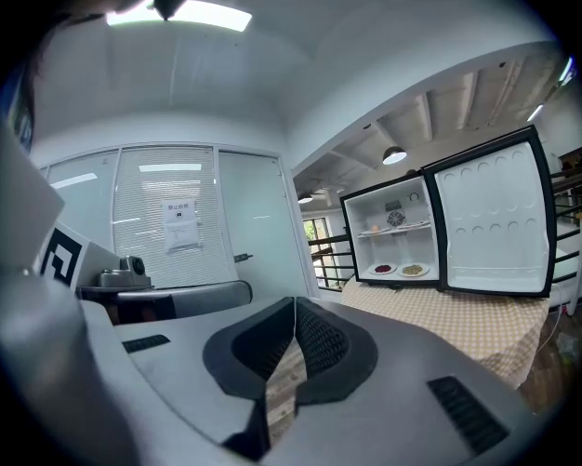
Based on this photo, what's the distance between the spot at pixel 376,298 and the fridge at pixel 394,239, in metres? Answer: Roughly 0.36 m
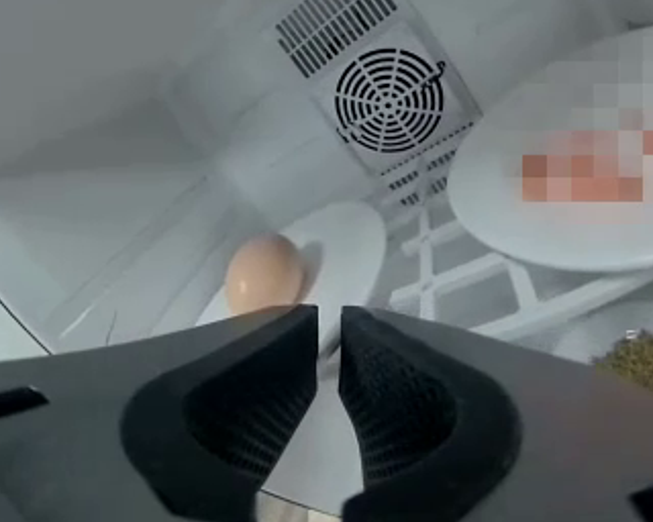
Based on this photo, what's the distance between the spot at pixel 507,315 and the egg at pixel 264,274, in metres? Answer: Roughly 0.11 m
